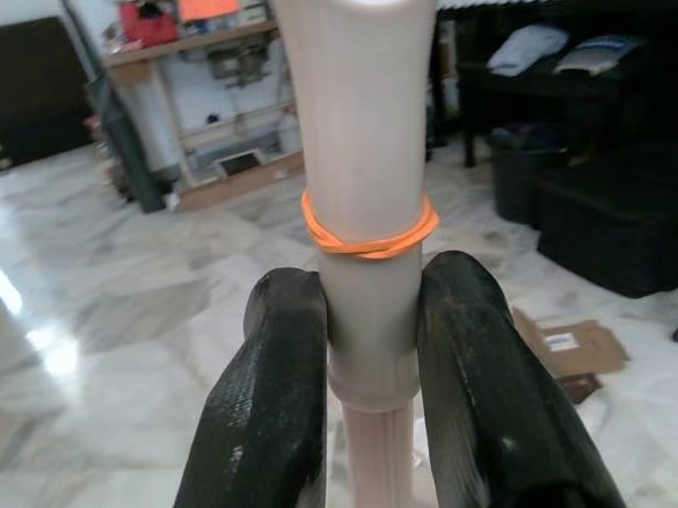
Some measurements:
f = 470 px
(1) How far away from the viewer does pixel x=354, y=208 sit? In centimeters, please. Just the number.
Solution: 7.7
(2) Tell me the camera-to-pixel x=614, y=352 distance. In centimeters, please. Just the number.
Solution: 103.8
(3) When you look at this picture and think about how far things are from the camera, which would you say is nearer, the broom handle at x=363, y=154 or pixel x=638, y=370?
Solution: broom handle at x=363, y=154
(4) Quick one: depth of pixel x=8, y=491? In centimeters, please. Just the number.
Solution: 102.0
